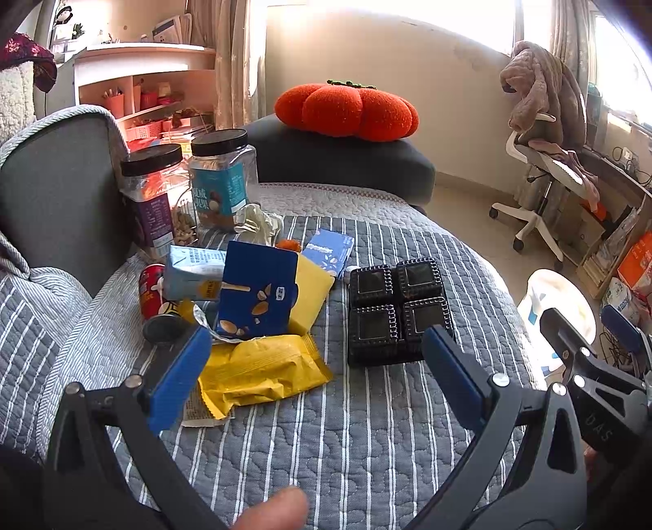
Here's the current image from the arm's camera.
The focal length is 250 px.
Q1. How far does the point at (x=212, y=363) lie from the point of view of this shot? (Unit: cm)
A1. 15.7

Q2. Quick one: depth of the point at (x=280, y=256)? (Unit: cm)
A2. 18.4

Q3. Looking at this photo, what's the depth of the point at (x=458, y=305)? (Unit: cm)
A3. 23.8

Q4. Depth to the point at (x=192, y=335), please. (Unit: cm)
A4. 8.7

